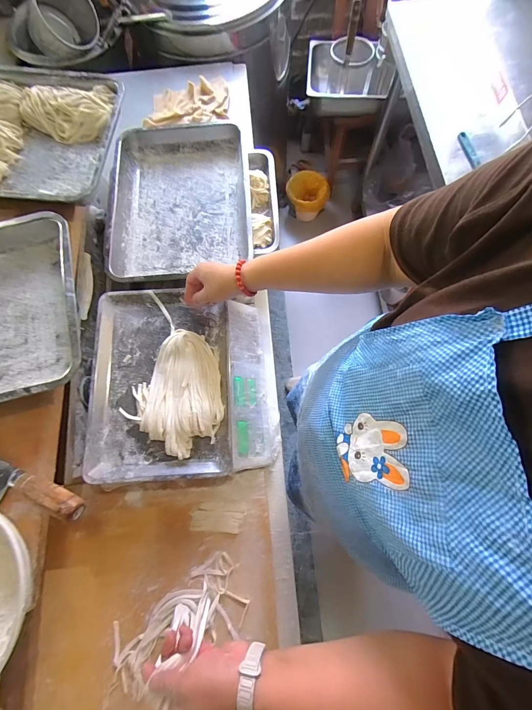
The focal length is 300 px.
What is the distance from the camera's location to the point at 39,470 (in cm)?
42.3

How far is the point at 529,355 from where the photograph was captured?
0.190m

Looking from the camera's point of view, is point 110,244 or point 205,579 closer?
point 205,579

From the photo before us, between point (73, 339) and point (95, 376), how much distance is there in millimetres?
144

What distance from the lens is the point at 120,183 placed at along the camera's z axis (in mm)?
682

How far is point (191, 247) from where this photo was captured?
2.179ft

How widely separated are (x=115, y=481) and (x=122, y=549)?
6.36 inches

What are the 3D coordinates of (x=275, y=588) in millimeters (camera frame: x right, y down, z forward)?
(17, 427, 556)

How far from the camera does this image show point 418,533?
0.233 m

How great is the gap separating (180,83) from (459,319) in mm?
1134

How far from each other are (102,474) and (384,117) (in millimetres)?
1570

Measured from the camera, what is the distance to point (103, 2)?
1.018 m

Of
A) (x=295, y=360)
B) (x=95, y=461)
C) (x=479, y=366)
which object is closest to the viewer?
(x=479, y=366)

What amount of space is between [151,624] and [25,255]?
2.171 ft

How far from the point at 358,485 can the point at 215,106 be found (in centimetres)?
104.4

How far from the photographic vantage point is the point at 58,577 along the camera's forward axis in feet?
1.789

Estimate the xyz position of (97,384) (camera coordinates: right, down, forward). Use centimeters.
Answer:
(-30.1, 5.3, 54.4)

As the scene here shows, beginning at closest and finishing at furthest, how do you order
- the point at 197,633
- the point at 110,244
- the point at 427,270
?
1. the point at 427,270
2. the point at 197,633
3. the point at 110,244

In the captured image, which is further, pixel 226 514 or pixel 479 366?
pixel 226 514

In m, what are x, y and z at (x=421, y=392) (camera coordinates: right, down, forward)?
(0.125, 0.030, 0.244)

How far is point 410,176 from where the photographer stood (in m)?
1.365

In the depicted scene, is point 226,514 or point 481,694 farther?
point 226,514

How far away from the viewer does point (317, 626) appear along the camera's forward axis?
1.139m
